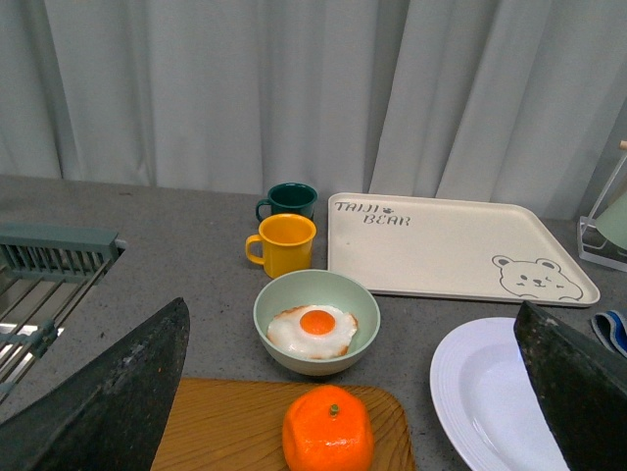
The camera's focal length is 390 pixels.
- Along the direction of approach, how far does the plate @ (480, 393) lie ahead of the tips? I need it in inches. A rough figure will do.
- 7 in ahead.
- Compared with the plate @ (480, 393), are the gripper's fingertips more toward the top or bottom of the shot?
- The gripper's fingertips are closer to the top edge than the plate @ (480, 393).
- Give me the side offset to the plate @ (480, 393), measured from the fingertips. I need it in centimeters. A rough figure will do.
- Estimate: 16 cm to the right.
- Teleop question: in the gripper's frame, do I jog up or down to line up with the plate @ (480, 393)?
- Move the gripper down.
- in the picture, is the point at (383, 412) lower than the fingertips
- Yes.
